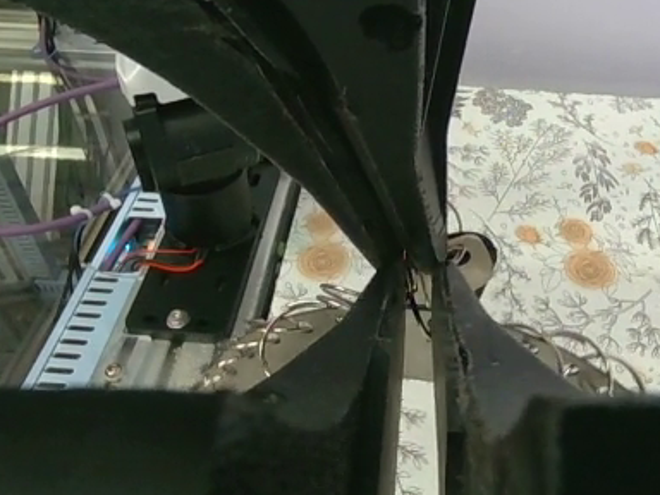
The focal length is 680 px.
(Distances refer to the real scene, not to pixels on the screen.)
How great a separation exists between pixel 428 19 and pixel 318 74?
0.035 metres

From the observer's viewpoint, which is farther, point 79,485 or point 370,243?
point 370,243

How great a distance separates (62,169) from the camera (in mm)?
613

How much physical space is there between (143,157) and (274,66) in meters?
0.347

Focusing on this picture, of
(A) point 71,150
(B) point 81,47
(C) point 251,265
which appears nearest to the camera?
(C) point 251,265

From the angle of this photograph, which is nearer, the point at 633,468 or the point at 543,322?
the point at 633,468

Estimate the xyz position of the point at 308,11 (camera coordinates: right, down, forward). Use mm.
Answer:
(-3, -29, 82)

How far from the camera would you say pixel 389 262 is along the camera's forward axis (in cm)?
14.3

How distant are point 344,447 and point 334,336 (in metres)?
0.041

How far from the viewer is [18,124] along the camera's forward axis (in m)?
0.661

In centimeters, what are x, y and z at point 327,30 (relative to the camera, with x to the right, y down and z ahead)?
(0.0, -2.8, 8.6)

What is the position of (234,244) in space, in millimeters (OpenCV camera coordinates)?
(-69, -3, 513)

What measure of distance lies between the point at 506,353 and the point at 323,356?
0.025 m

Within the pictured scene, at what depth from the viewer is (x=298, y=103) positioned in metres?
0.106

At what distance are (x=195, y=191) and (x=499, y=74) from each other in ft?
1.356

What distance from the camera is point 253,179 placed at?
1.804 feet

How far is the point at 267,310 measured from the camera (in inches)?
19.56

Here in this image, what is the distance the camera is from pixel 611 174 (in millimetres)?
566

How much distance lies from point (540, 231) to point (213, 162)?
0.260m

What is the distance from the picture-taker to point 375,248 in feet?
0.463

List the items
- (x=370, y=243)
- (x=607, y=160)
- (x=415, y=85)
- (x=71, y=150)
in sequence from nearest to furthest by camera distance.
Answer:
(x=415, y=85) → (x=370, y=243) → (x=607, y=160) → (x=71, y=150)

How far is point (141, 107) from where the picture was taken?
0.403 meters

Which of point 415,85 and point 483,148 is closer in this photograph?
point 415,85
